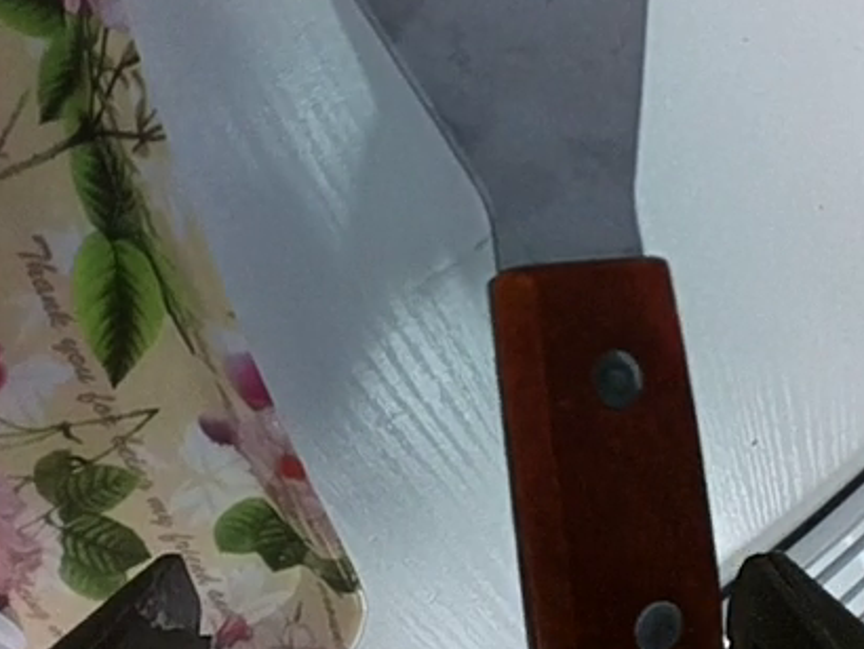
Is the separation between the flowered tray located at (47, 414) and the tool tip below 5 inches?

Yes

